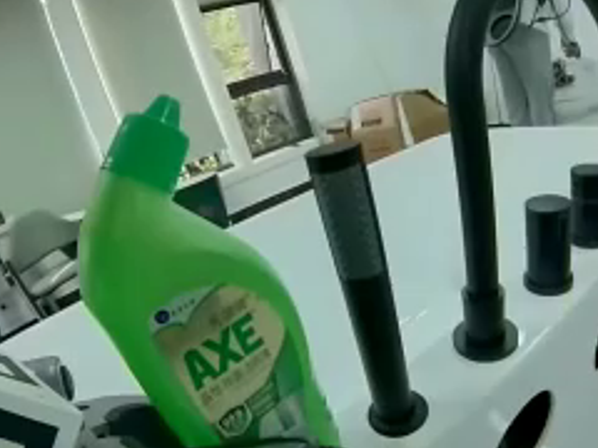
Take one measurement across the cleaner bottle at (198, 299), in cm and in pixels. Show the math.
True span ≈ 7.2 cm
Opposite edges: (116, 348), (264, 261)
Apparent span = √((264 − 116)² + (348 − 261)²) = 172 px
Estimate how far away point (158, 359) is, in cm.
14.5
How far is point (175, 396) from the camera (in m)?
0.153
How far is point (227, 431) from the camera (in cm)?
16.8
